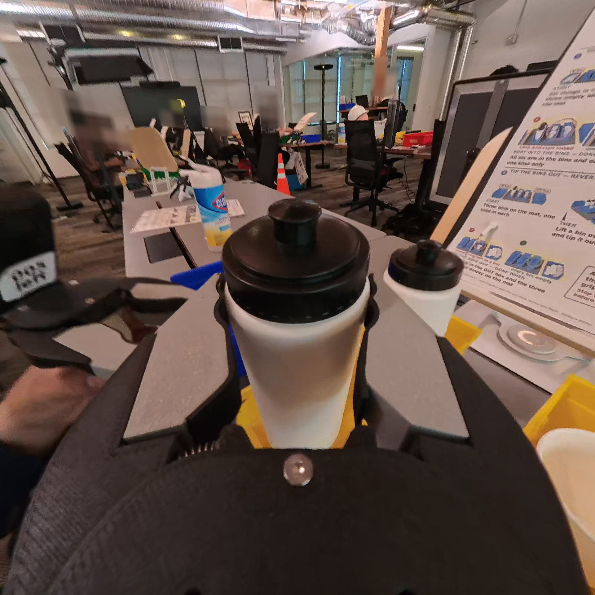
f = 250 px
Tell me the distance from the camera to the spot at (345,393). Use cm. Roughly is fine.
16 centimetres
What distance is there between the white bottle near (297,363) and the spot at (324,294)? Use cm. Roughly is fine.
4 centimetres
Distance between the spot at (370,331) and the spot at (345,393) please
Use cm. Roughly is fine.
8 centimetres
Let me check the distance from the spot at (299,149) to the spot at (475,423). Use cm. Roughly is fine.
521 centimetres
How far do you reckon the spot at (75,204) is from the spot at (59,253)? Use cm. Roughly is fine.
216 centimetres
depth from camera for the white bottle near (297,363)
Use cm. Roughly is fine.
11 centimetres
